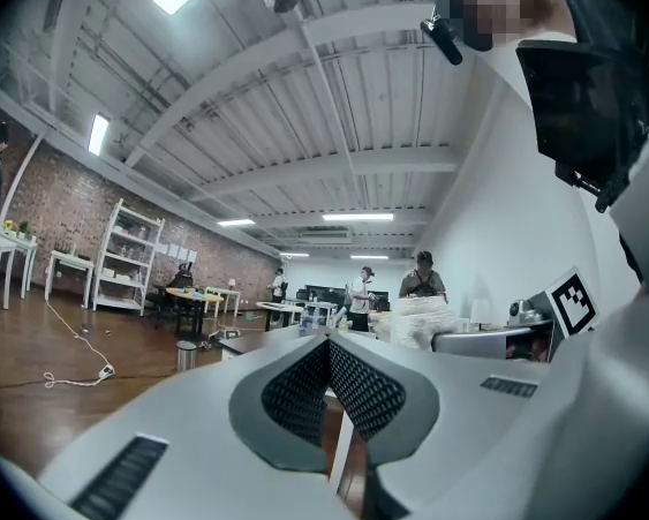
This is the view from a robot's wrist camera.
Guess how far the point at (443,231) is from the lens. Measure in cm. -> 279.5 cm
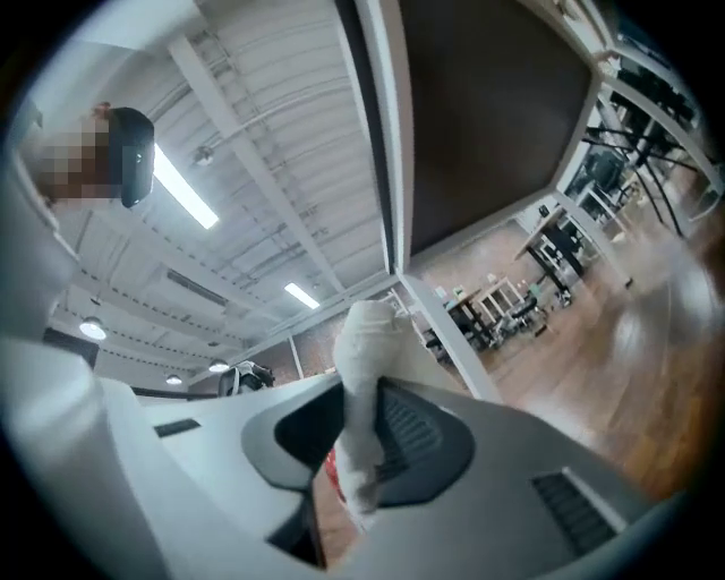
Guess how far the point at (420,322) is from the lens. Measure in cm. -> 406.8 cm
